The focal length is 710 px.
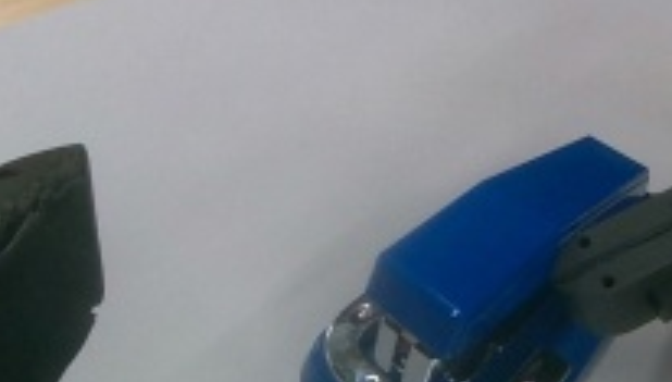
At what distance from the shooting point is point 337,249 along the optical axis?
0.23 metres

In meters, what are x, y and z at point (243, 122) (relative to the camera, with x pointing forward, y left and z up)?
(0.272, 0.036, 0.027)

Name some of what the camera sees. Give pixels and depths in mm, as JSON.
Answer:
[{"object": "blue stapler", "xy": [481, 308], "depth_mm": 148}]

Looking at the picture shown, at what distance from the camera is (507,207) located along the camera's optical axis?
16.9 cm

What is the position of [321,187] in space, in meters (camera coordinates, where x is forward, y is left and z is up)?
(0.250, 0.005, 0.002)

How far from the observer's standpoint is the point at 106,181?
0.24 metres

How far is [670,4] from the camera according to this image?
37.9 centimetres

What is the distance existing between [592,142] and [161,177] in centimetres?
14.3

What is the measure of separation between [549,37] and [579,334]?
0.608ft

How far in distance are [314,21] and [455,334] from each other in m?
0.22

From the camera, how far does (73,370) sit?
7.53 inches

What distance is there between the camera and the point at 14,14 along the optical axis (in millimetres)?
346

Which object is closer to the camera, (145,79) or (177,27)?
(145,79)

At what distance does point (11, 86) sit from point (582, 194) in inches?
8.40

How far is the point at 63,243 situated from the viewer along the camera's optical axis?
81mm

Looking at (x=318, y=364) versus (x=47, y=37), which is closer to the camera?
(x=318, y=364)

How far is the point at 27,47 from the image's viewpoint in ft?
0.96

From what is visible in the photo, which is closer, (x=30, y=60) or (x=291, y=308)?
(x=291, y=308)
